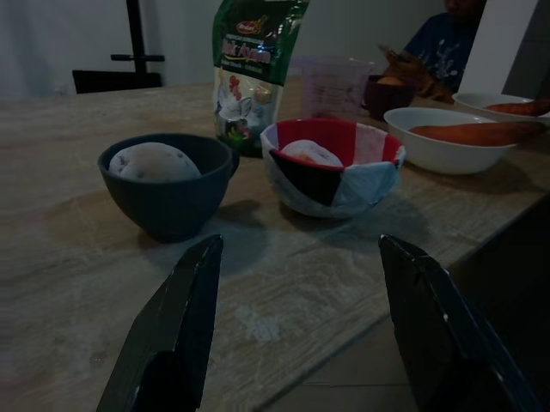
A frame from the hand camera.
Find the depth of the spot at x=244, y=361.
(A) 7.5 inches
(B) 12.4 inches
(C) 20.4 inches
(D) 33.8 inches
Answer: A
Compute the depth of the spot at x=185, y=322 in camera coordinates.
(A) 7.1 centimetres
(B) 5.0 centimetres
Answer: A
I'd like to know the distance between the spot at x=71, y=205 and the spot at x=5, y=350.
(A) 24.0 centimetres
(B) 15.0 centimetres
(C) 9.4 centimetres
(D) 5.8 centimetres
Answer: B
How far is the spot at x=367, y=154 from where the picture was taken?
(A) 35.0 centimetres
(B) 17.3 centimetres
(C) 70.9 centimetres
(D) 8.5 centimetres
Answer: A
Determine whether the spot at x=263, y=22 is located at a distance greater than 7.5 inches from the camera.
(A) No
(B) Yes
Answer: B
